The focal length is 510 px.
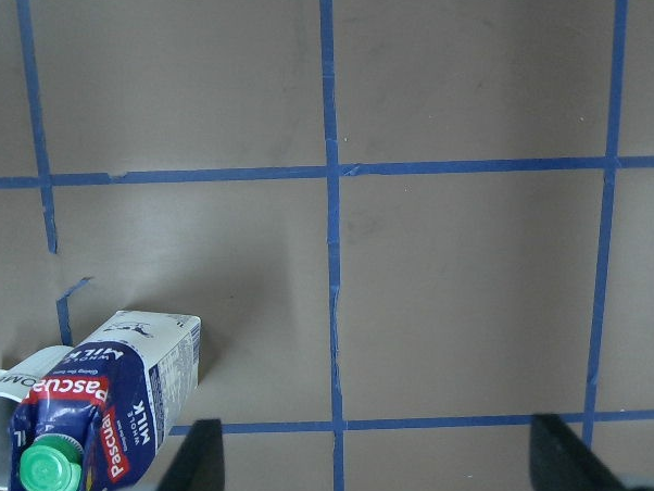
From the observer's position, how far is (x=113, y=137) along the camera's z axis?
0.42m

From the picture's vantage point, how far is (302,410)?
472 mm

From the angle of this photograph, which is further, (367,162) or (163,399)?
(367,162)

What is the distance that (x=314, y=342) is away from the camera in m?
0.46

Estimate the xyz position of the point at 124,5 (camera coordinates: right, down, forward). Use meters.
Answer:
(-0.161, -0.191, 0.403)

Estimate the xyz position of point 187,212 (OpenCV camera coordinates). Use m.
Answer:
(-0.120, -0.028, 0.436)

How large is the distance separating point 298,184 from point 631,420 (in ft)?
1.26

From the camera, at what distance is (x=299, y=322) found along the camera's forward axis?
455 mm

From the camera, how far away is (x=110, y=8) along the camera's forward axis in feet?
1.32

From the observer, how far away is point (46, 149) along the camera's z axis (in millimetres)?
427

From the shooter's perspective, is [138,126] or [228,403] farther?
[228,403]

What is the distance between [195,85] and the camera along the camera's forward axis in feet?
1.36

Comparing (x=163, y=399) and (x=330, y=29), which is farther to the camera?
(x=330, y=29)

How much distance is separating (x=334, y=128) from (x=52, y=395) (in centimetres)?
27.7

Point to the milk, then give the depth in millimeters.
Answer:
[107, 403], 301 millimeters

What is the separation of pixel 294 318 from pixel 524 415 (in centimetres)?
23.4

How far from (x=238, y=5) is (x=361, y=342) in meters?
0.30

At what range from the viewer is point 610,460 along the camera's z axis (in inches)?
18.91
